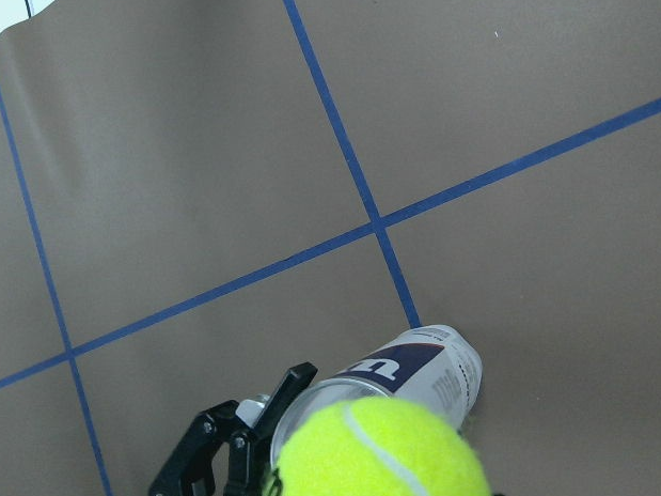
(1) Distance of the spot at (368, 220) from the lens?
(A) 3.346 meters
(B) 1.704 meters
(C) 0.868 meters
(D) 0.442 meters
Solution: (D)
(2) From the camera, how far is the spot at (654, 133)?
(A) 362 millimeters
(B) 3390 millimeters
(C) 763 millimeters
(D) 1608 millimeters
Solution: (A)
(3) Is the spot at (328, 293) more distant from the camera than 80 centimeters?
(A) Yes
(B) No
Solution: (B)
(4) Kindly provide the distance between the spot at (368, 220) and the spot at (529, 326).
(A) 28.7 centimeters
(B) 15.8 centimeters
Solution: (B)
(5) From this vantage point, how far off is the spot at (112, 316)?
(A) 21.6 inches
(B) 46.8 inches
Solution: (A)
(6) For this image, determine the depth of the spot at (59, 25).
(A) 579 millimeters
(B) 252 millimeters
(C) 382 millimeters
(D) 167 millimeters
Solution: (A)
